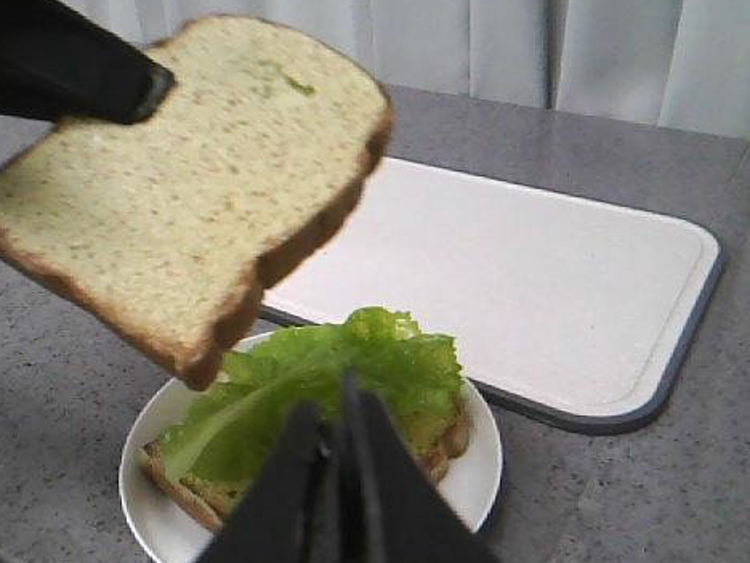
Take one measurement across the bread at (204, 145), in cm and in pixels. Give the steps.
Physical span ≈ 13.3 cm
Edge pixels: (75, 302), (299, 32)
Span in pixels = √((299 - 75)² + (302 - 32)²) = 351 px
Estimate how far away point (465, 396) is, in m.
0.412
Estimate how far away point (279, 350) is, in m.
0.437
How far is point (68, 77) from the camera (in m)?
0.282
